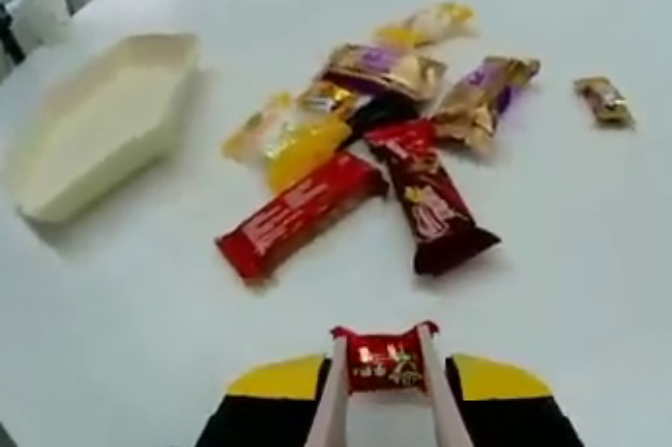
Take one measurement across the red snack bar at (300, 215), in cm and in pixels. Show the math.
Physical size ≈ 8.2 cm
Edge pixels: (233, 265), (369, 166)
Apparent size = √((369 - 233)² + (265 - 166)²) = 168 px
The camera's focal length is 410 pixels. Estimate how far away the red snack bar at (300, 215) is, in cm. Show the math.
Distance from the camera = focal length · physical size / apparent size = 410 · 8.2 / 168 = 20.0 cm
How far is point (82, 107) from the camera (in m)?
0.316
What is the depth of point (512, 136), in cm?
22.3
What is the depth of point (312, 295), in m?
0.174
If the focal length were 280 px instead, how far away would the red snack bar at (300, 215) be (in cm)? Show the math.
Distance from the camera = focal length · physical size / apparent size = 280 · 8.2 / 168 = 13.7 cm
